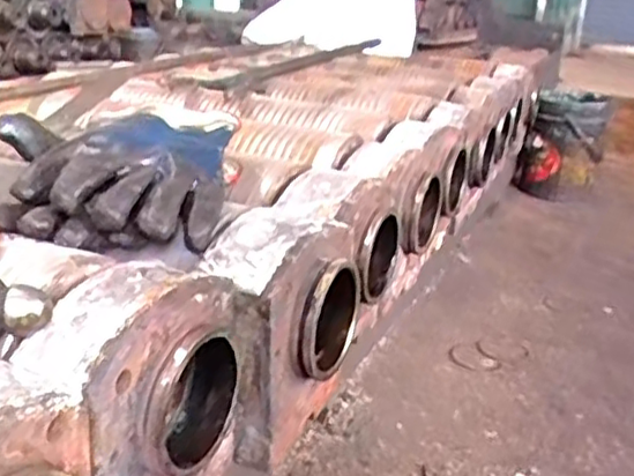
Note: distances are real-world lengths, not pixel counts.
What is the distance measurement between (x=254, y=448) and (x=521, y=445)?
39.26 inches

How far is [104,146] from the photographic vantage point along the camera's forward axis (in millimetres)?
690

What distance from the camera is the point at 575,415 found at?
1.631m

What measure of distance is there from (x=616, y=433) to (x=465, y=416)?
0.331 m

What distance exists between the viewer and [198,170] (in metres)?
0.659

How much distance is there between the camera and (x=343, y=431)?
1.458 metres

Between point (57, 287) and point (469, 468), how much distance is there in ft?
3.462

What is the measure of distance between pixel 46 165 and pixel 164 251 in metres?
0.137

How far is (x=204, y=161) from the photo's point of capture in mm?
675

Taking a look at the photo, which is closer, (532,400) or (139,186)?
(139,186)

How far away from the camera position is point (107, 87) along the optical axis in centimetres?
93.8

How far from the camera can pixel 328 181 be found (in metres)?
0.778

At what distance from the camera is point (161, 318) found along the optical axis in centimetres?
48.7

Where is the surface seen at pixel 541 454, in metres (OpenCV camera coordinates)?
(0.423, 0.409, 1.459)

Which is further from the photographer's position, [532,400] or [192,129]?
[532,400]

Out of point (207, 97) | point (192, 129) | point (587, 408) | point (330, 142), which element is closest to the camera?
point (192, 129)

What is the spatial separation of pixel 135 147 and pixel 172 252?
0.420 ft

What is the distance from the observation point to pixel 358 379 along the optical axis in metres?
1.669

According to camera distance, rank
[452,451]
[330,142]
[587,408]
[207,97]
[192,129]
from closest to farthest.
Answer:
[192,129] < [330,142] < [207,97] < [452,451] < [587,408]

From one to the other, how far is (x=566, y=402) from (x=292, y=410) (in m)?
1.196

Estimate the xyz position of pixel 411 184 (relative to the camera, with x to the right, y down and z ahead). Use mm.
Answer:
(110, -63, 898)

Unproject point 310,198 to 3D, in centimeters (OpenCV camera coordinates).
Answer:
(-0.7, -3.9, 74.5)
